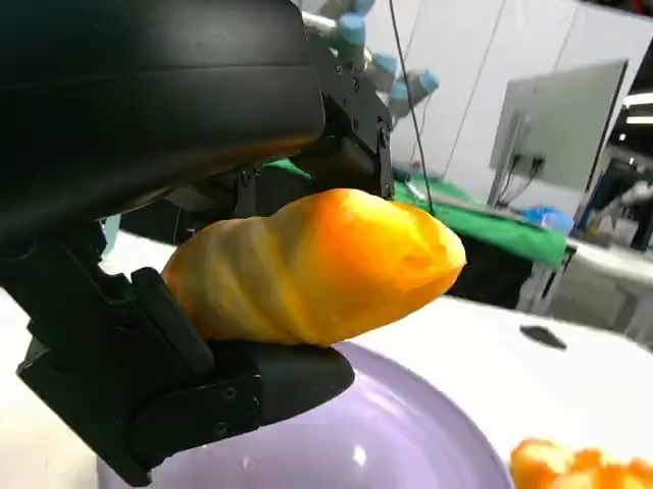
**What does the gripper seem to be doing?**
Moving an item to or from a plate

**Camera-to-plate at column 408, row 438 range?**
0.240 m

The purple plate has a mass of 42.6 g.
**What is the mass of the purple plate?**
42.6 g

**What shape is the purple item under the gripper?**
Round

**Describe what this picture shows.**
A black robotic gripper holds a puffy orange-yellow item, which looks like bread or a toy food, above a light purple plate on a white table, with a monitor and bottles in the background.

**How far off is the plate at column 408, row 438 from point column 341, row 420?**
0.042 m

